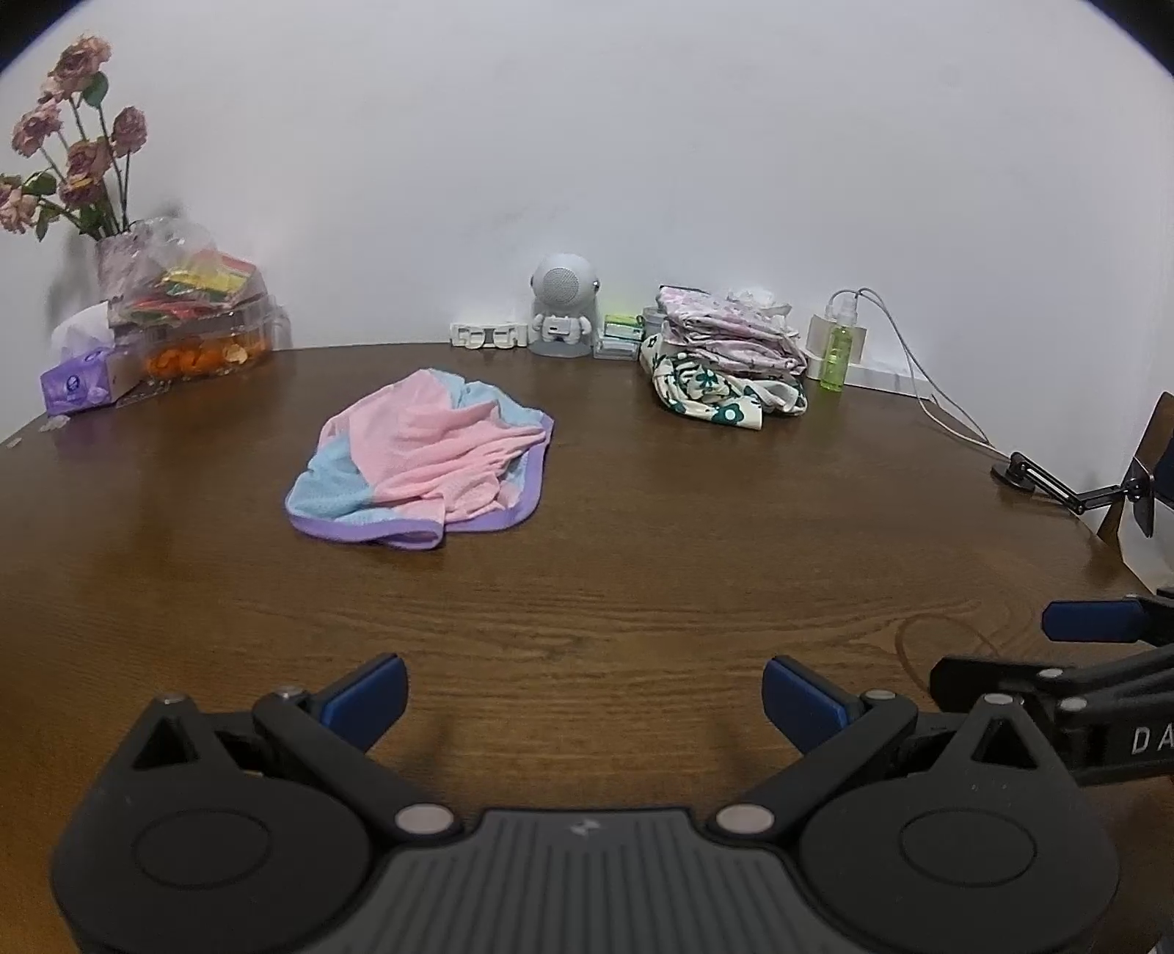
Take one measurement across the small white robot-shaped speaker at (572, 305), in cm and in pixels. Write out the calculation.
Physical size ≈ 7.9 cm
Edges: (533, 304), (595, 306)
Apparent size = √((595 - 533)² + (306 - 304)²) = 62 px
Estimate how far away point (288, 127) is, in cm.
54.5
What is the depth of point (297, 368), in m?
0.62
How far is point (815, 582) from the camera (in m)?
0.31
